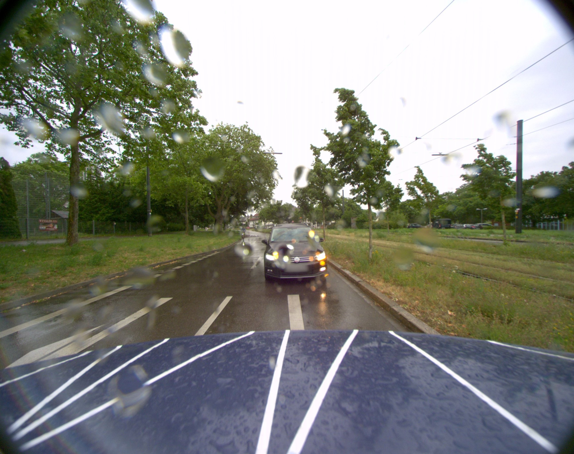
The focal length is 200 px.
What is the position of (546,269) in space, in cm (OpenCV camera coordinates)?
(883, 136, 690)

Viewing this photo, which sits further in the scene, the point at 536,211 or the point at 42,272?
the point at 536,211

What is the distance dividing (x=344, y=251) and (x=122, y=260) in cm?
986

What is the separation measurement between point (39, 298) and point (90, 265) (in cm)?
250

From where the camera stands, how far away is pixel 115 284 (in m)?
6.64

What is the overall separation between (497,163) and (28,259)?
2283cm

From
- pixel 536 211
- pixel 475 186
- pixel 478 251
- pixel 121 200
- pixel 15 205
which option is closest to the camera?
pixel 478 251

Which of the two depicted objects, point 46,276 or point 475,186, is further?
point 475,186

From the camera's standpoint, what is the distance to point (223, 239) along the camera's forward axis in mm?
22476

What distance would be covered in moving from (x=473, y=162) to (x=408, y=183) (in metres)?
4.86

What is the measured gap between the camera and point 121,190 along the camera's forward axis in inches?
881

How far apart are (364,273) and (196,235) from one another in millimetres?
21469

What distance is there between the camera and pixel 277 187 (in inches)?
1318

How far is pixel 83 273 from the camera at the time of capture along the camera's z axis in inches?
265

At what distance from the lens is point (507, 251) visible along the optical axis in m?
9.69

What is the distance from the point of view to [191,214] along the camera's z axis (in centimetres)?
4944

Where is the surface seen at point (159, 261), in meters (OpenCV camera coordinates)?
(-6.02, 1.52, 9.47)

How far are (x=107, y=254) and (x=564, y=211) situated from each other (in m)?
48.1

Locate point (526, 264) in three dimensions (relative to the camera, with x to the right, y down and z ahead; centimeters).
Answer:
(938, 137, 792)

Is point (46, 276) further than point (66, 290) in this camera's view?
Yes

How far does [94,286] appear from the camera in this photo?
613cm

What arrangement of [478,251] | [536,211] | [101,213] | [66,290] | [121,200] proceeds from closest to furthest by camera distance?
[66,290], [478,251], [101,213], [121,200], [536,211]

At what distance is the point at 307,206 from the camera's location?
20911 mm
